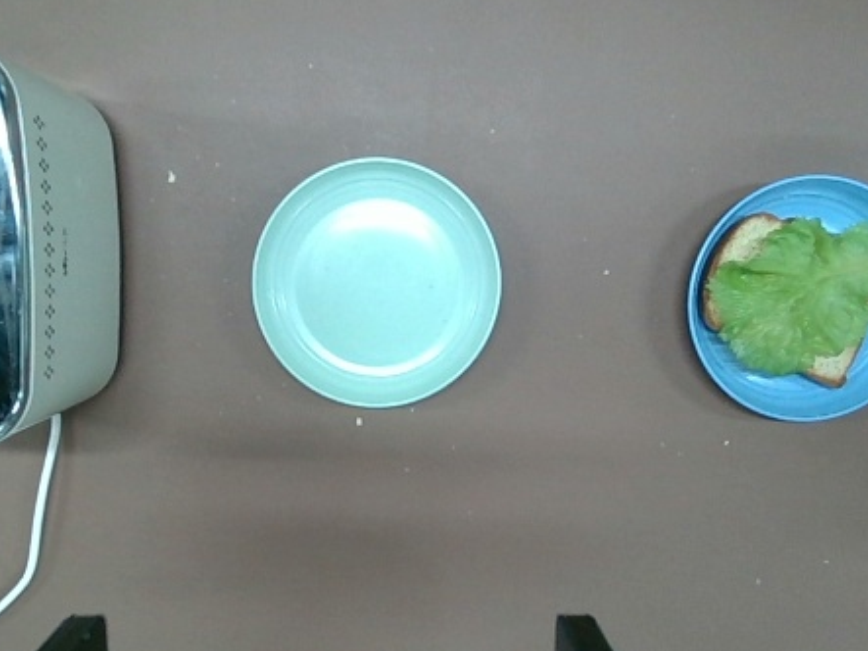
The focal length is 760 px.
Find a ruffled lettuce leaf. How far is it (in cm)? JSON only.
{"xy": [796, 304], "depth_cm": 59.4}
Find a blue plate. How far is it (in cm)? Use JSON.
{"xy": [843, 202], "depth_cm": 60.9}
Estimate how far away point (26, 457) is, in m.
0.648
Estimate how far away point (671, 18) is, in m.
0.603
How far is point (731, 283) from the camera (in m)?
0.597
